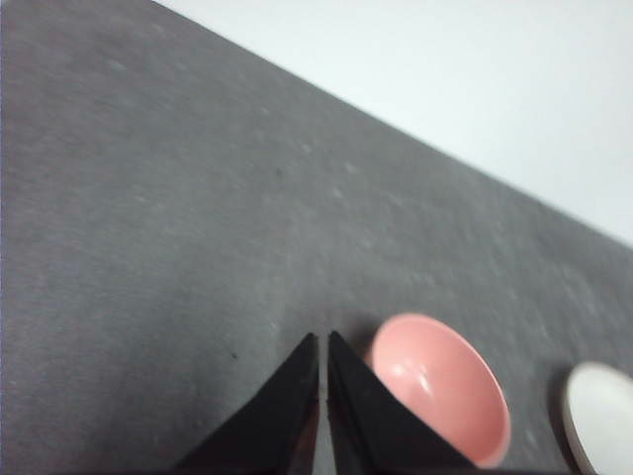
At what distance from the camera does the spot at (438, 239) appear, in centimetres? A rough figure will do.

Roughly 58 cm from the viewpoint.

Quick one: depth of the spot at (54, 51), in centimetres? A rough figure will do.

The spot at (54, 51) sits about 47 cm away.

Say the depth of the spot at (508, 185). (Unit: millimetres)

That's 836 mm.

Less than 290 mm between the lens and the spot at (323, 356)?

no

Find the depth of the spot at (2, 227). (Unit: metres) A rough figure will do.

Roughly 0.31 m from the viewpoint.

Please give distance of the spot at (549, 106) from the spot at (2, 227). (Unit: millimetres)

Approximately 755 mm.

